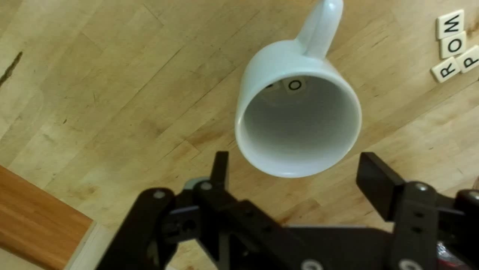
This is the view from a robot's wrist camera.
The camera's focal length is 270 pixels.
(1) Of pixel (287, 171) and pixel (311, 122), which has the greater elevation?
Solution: pixel (287, 171)
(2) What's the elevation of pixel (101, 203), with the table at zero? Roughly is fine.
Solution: about 0cm
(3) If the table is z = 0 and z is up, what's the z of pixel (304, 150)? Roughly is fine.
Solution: about 8cm
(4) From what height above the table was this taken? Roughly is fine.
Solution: about 25cm
